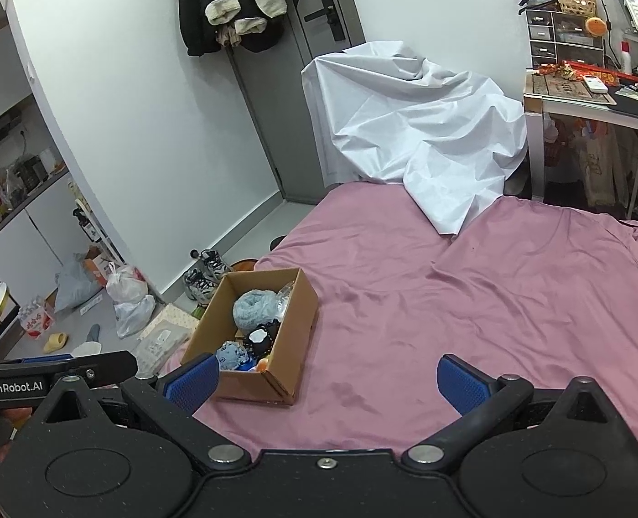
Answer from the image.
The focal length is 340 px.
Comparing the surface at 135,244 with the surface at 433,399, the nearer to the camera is the surface at 433,399.
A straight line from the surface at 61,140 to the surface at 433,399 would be 59.0 inches long.
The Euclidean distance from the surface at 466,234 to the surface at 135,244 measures 52.2 inches.
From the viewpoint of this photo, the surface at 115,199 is 48.8 inches away.
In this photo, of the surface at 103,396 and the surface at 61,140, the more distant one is the surface at 61,140.
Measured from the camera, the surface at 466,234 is 23.0 inches away.
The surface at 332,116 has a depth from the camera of 33.3 inches.
